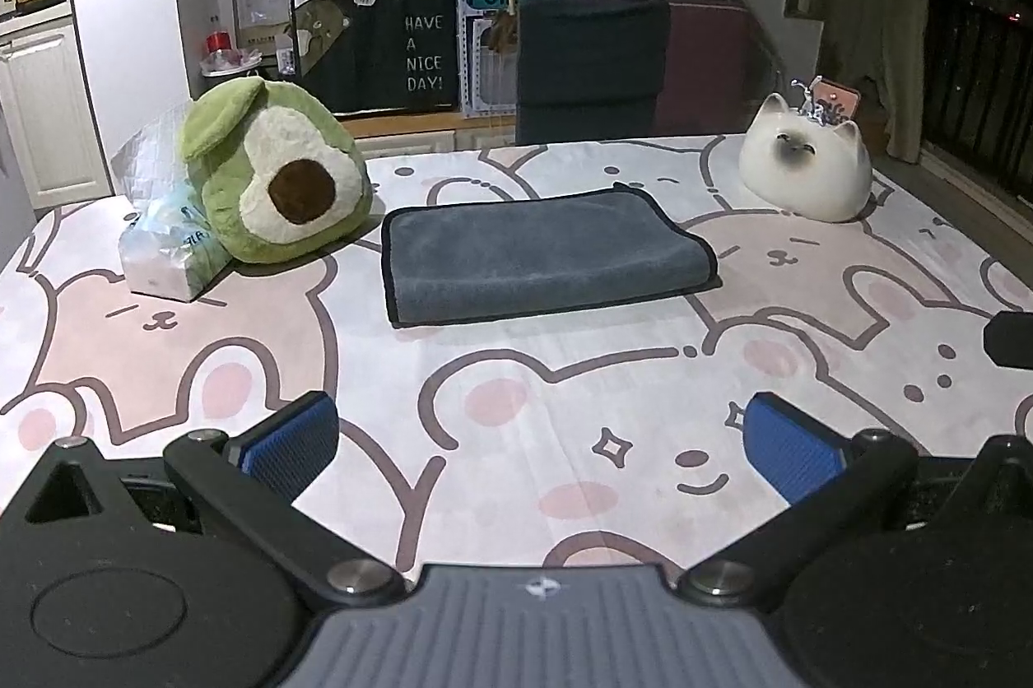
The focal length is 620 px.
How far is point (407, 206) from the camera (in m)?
0.665
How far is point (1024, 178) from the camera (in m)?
2.174
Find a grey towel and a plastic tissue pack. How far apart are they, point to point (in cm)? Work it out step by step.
Grey towel: at (590, 249), depth ~ 58.0 cm
Plastic tissue pack: at (169, 249), depth ~ 48.1 cm
Gap across the image ~ 37.9 cm
Depth gap = 58.0 - 48.1 = 9.9 cm
Distance = sqrt(gap across the image**2 + depth gap**2) = sqrt(37.9**2 + 9.9**2) = 39.2 cm
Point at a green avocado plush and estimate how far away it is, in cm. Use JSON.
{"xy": [279, 178], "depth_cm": 53.3}
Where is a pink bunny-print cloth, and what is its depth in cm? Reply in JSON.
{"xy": [581, 435], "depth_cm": 40.4}
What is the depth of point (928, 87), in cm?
267.8
